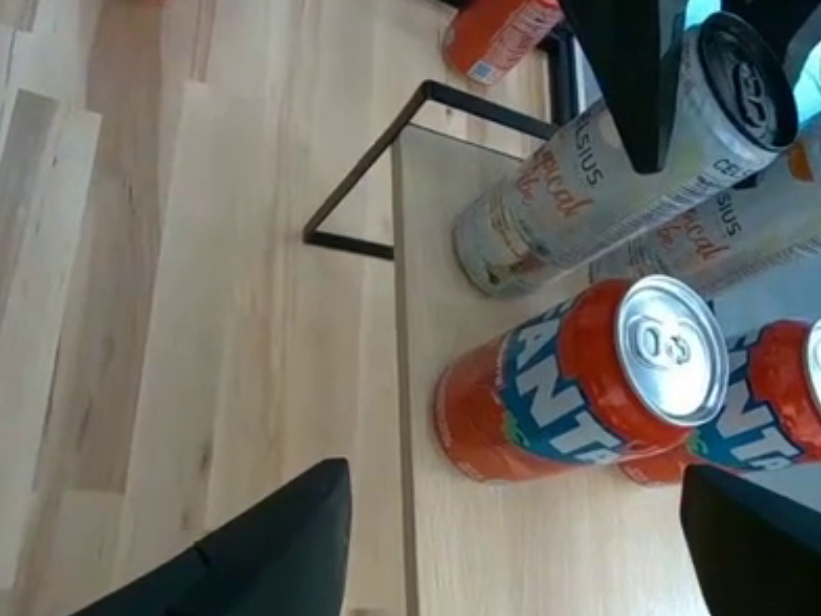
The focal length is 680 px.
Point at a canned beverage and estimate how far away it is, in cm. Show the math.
Pixel: (587, 390)
Opposite edges: (562, 305), (595, 463)
Span in pixels = sqrt((595 - 562)^2 + (463 - 305)^2) = 161 px
Physical span: about 5.8 cm
Distance from the camera = focal length * physical span / span in pixels = 680 * 5.8 / 161 = 24.5 cm
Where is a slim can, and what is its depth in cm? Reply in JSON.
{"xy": [489, 42], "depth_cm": 55.5}
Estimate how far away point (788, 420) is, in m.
0.281
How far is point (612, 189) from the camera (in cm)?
26.7
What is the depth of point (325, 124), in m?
0.507
